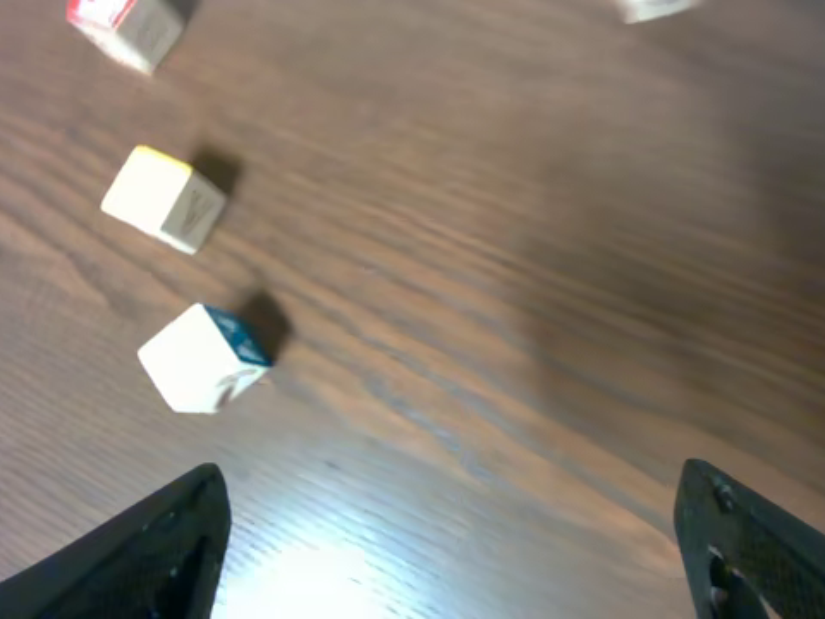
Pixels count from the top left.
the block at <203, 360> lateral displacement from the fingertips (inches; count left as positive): 3.5
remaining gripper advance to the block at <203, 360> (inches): 4.3
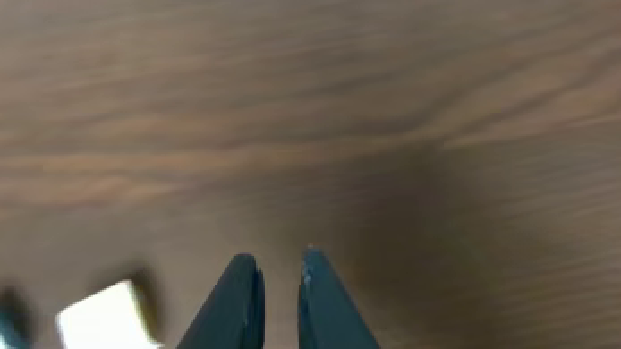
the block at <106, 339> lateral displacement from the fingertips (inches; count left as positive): 2.8
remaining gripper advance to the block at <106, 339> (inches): 4.6
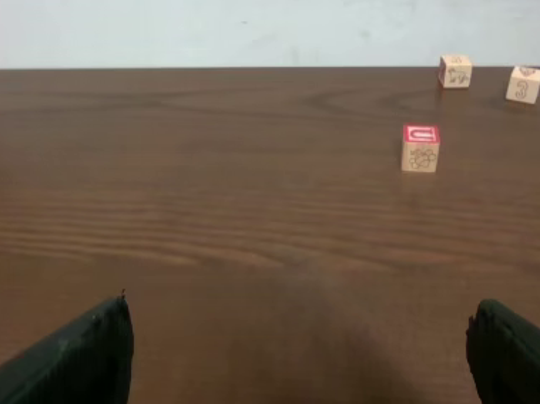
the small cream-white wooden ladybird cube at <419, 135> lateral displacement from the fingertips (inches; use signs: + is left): -4.0
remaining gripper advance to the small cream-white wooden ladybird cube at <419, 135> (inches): 11.6
